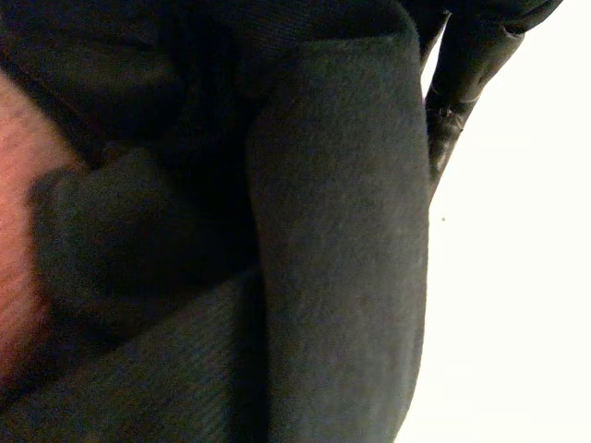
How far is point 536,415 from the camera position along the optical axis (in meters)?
0.421

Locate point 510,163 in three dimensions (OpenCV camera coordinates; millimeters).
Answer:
(303, -76, 502)

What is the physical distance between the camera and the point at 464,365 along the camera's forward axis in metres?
0.436

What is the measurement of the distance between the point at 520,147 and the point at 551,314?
22.8 cm

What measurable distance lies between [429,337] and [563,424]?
17.5 cm

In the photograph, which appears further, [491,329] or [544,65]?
[544,65]

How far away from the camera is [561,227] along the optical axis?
477 millimetres

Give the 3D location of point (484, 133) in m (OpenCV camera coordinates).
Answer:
(0.273, -0.121, 0.513)

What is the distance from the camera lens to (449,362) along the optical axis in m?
0.437

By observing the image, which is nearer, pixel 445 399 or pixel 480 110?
pixel 445 399

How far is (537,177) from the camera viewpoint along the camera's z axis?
0.497 m

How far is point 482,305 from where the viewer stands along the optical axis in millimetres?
453

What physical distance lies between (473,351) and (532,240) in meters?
0.167

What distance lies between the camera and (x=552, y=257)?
1.534 feet

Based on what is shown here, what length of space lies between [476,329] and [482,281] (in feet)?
0.195

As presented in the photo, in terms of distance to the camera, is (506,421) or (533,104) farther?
(533,104)

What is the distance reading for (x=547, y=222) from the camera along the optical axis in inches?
18.87

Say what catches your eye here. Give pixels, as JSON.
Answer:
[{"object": "dark garment", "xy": [331, 231]}]
